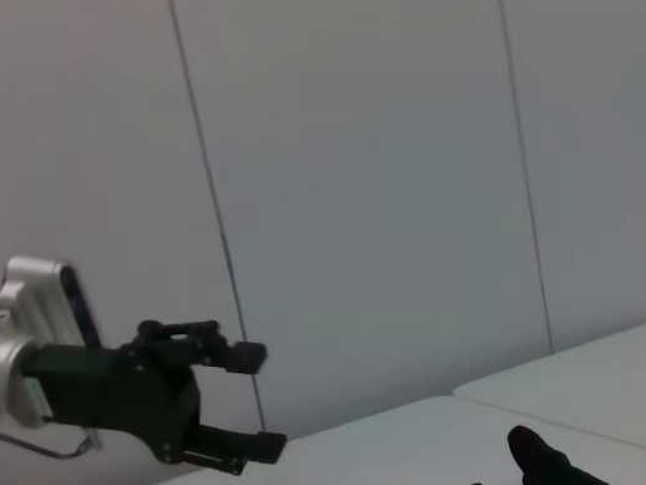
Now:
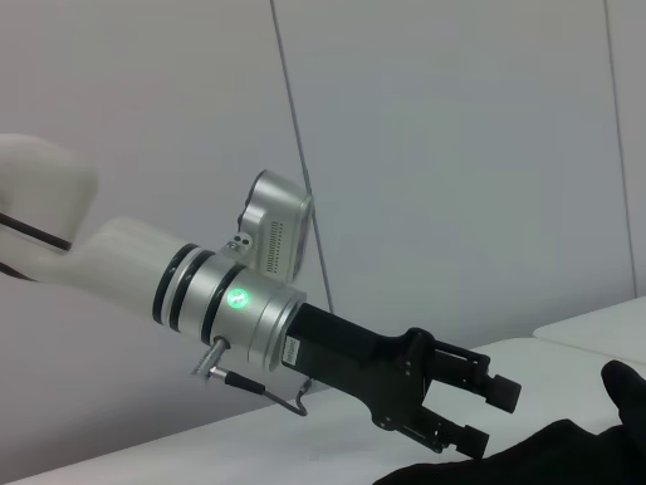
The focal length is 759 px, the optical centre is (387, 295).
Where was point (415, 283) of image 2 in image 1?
[335, 344]
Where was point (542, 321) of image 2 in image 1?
[461, 378]
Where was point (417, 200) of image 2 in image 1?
[337, 262]
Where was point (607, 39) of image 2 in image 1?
[517, 109]
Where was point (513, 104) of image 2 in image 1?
[429, 169]
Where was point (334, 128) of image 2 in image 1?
[253, 192]
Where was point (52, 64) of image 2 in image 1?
out of view
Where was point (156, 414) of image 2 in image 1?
out of view
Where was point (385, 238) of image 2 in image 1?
[304, 299]
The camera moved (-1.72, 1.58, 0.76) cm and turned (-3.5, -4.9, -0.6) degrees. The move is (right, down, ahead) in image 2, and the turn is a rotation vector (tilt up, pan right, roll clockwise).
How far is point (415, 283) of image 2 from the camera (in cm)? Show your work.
Match in image 1: (335, 344)
Lens distortion: small
With the camera's turn undone = (335, 344) rotated by (3.5, 4.9, 0.6) degrees = (400, 297)
Parallax in x = 400 - 415 = -15 px
Pixels from centre = 400 - 387 = 13 px
Depth = (focal length * move right - pixels from centre * move ahead) / parallax = (759 * (-1.72) - 13 * 0.76) / (-15) = (-1305.48 - 9.88) / (-15) = -1315.36 / (-15) = 87.7 cm
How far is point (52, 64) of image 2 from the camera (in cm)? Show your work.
Match in image 1: out of view, so can't triangulate
Depth by eye ~ 72.1 cm
